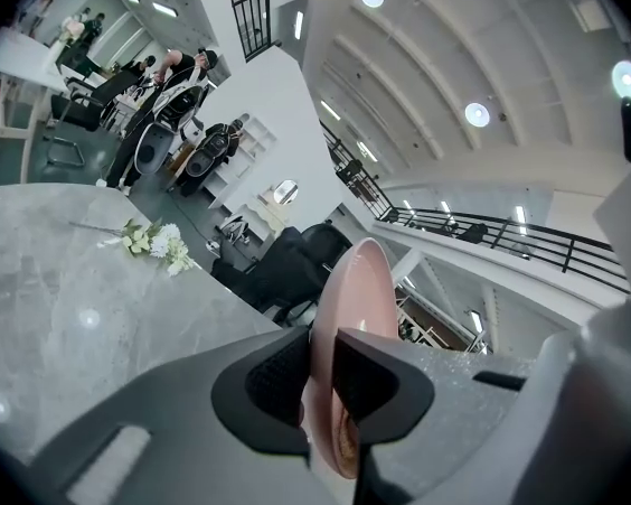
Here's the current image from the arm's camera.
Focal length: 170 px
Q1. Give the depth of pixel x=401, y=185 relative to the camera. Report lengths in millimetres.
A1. 5364

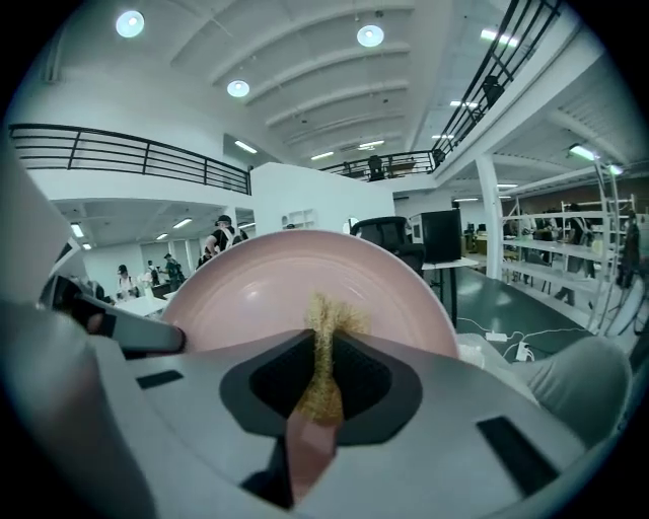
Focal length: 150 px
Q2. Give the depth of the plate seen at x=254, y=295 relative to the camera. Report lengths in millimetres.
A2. 140

